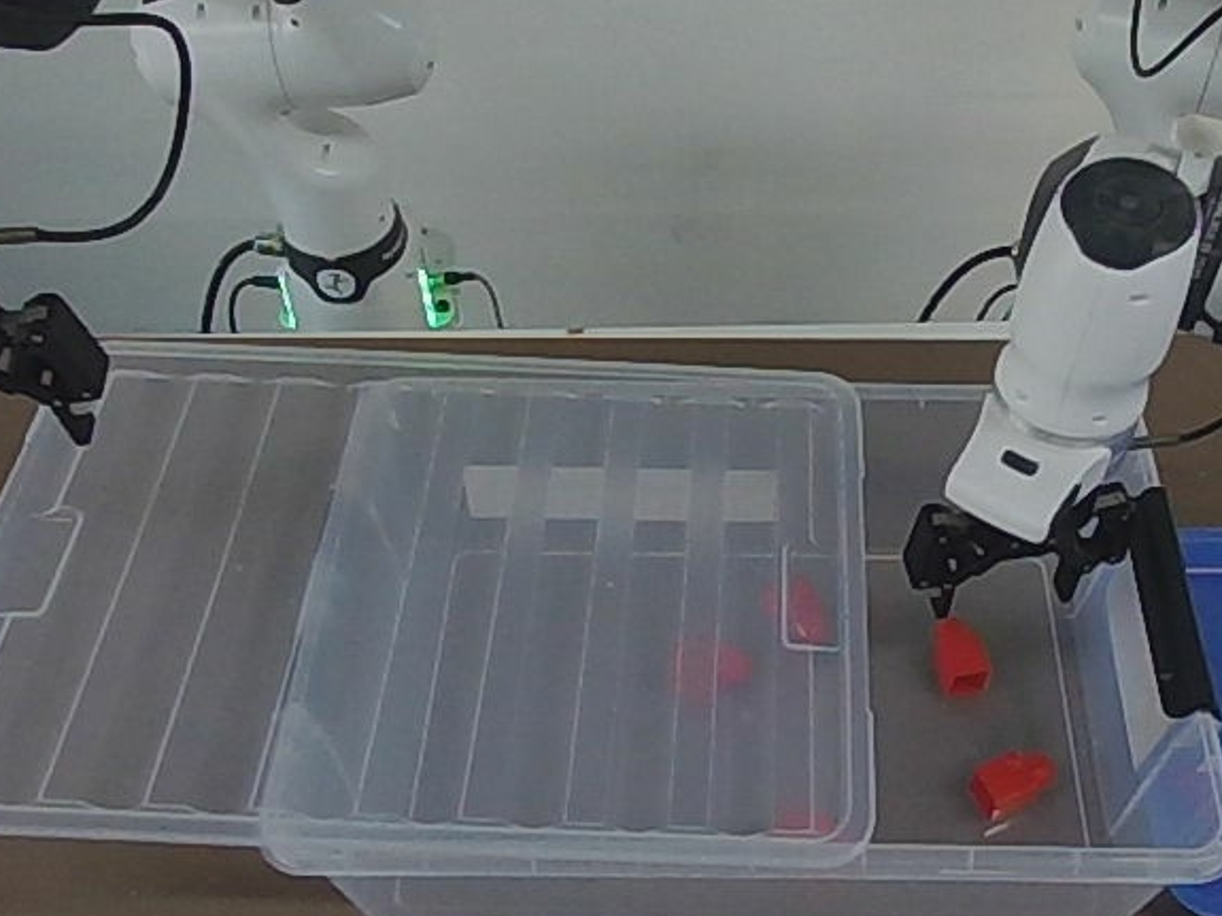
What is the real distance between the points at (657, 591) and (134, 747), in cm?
33.1
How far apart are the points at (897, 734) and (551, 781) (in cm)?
32.2
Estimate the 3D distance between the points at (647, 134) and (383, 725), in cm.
121.4
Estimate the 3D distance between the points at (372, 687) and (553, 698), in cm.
11.1
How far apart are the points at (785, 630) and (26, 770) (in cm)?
46.1
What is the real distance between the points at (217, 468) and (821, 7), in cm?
109.2
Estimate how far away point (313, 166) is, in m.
1.187
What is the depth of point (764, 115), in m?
1.767
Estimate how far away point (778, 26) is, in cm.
166.4
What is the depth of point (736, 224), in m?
1.924
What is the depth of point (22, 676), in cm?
80.2
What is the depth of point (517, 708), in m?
0.804
